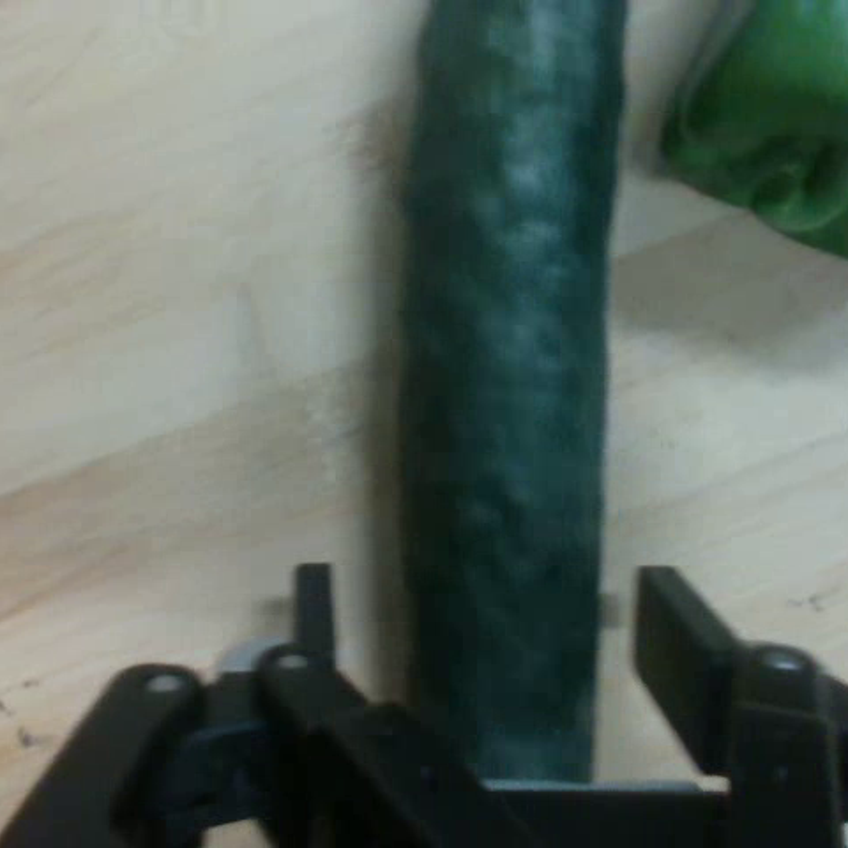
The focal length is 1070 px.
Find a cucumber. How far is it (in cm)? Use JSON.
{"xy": [511, 354], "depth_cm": 17.8}
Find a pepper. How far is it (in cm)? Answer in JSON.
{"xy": [785, 115], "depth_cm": 17.3}
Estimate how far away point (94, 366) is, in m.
0.22
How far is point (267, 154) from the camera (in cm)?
22.2
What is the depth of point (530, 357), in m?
0.18
